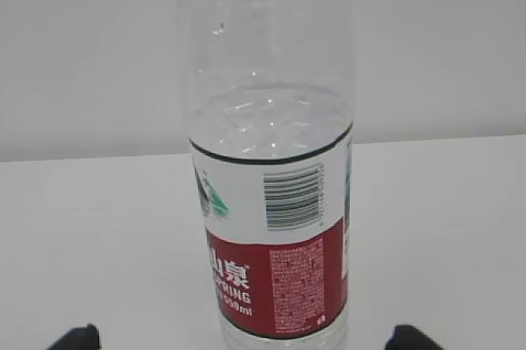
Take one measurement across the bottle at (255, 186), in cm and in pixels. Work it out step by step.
Physical size ≈ 5.9 cm
Edge pixels: (197, 186), (349, 186)
Size in pixels = 349 - 197 = 152 px
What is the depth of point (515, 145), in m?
0.419
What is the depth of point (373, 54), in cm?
41.4
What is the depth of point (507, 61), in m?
0.414
